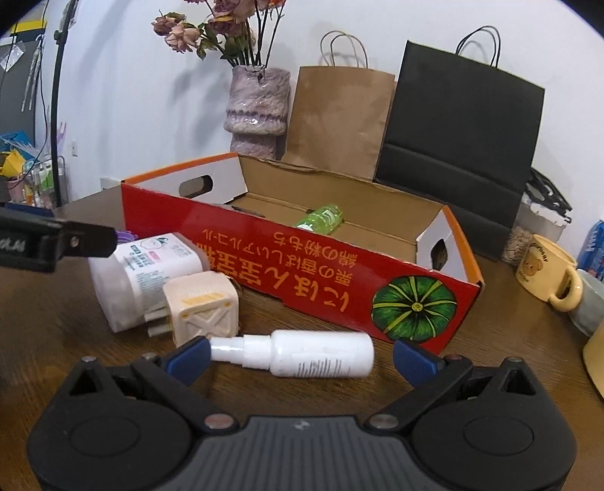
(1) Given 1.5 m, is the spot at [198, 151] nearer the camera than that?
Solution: Yep
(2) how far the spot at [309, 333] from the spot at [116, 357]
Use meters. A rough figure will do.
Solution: 0.13 m
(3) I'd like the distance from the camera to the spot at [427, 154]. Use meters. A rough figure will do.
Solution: 0.40 m
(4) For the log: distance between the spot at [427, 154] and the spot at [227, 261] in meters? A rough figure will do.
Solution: 0.37 m
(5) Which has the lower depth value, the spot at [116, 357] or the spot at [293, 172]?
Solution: The spot at [116, 357]
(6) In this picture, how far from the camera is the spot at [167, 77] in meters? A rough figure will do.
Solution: 0.66 m
